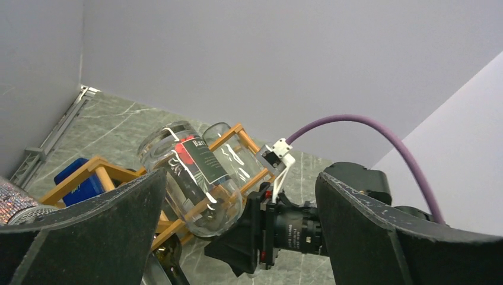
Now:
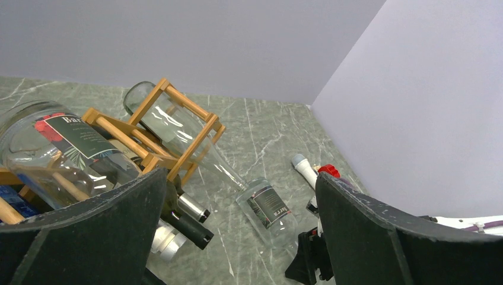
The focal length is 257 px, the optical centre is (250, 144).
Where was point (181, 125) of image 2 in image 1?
[243, 164]
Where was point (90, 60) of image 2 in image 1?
[183, 96]
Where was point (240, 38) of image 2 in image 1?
[309, 99]
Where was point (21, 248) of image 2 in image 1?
on the gripper
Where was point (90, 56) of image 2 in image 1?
[184, 94]
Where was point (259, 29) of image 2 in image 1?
[328, 94]
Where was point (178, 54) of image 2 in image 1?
[252, 104]
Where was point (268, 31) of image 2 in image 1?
[336, 97]
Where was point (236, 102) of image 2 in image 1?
[293, 154]
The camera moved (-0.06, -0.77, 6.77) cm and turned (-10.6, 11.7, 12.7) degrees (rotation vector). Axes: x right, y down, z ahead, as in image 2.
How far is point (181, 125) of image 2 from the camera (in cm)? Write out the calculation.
In image 1: (243, 164)
Lens distortion: small
Corrected for the turn = (243, 164) rotated by (10.6, -11.7, -12.7) degrees = (189, 123)
Shift in x = 189 - 181 = 8 px, too small to triangulate
Depth by eye: about 50.7 cm
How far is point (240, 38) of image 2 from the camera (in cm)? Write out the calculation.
In image 1: (309, 99)
Lens distortion: small
Corrected for the turn = (309, 99) rotated by (10.6, -11.7, -12.7) degrees = (241, 43)
Shift in y = 43 - 38 = 5 px, too small to triangulate
Depth by eye: about 80.4 cm
